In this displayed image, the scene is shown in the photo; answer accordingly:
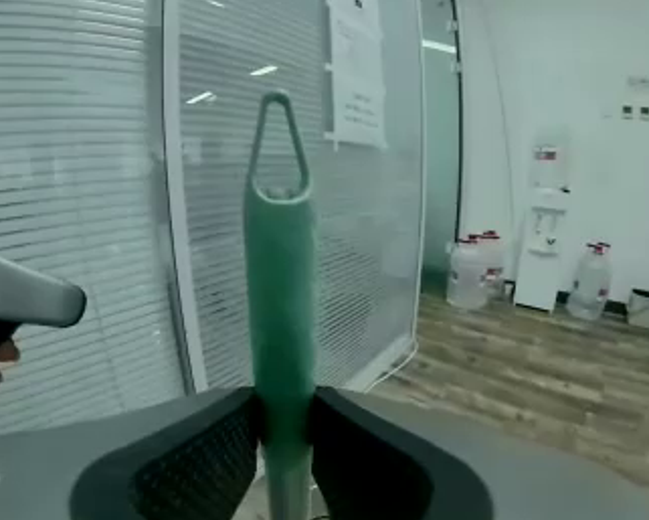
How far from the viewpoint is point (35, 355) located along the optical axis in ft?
1.309

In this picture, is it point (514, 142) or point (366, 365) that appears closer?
point (366, 365)

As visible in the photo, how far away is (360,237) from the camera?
1.138m

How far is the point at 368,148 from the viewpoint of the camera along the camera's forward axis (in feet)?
3.527

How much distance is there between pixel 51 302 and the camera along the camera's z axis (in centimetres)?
12.2

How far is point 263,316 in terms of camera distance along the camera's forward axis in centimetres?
9.5

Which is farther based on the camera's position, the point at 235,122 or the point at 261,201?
the point at 235,122

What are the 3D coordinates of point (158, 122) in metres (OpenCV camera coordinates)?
(-0.312, -0.261, 0.496)

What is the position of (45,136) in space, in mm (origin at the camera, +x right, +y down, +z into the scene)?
(-455, -200, 360)

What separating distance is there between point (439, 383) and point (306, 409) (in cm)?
150.4

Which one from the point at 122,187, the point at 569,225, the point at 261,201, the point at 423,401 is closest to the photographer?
the point at 261,201

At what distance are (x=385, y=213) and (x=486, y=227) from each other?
5.115 feet

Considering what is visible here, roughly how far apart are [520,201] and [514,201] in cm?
4.7

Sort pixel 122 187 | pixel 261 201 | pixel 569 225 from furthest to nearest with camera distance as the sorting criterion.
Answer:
1. pixel 569 225
2. pixel 122 187
3. pixel 261 201

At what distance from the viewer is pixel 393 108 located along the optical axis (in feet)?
3.829

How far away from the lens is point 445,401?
4.175 feet

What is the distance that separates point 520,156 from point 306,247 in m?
2.667

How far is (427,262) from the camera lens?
8.318ft

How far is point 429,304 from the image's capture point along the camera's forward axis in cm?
227.3

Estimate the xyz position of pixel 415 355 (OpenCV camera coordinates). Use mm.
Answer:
(503, 522, 1641)

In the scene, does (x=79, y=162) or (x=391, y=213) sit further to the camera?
(x=391, y=213)

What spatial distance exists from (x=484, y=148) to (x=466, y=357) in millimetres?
1636

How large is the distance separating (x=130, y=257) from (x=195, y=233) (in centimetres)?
14.6
